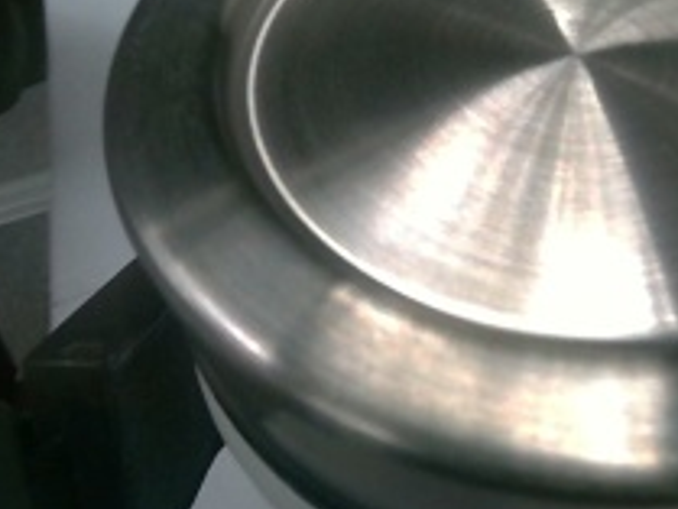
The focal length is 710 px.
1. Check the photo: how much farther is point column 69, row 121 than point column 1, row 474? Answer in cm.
26.8 cm
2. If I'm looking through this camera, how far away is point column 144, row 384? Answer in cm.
7.4 cm
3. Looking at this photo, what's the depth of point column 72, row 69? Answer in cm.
35.5 cm
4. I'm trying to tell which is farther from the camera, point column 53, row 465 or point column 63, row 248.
point column 63, row 248
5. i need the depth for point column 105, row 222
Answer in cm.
28.7 cm
